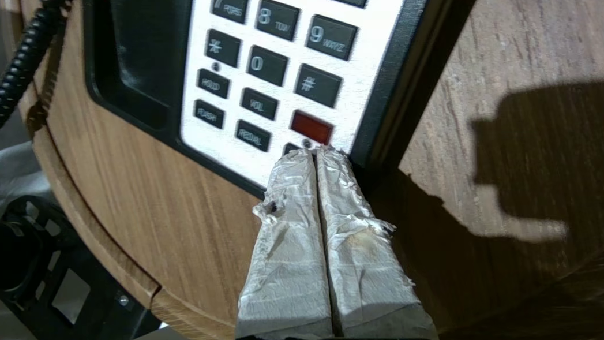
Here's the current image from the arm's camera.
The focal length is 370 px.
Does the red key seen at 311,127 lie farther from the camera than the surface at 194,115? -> nope
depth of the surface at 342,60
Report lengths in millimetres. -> 113 mm
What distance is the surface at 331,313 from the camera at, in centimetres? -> 7.5 cm
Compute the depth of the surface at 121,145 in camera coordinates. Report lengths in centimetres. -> 22.9 cm
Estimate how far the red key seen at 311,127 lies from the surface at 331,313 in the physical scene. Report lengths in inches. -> 2.6 in
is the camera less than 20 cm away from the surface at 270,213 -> yep
